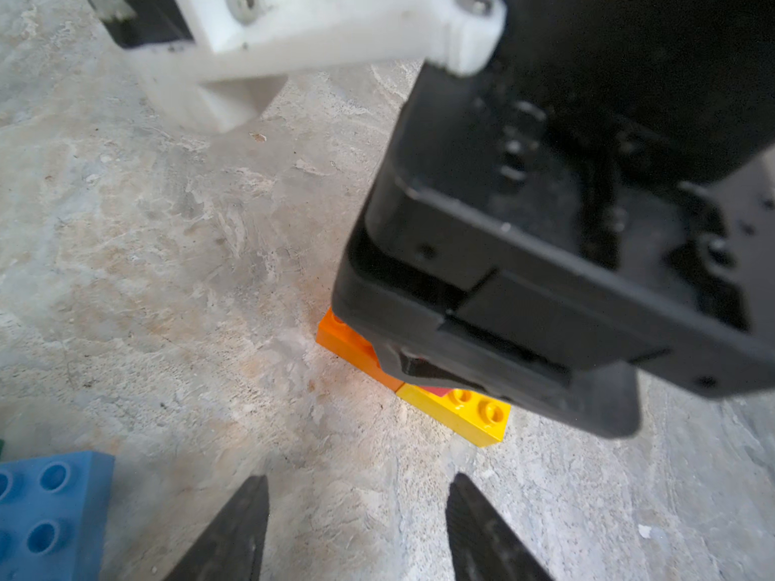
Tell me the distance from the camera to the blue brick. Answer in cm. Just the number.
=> 11.1
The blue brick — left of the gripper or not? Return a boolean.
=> true
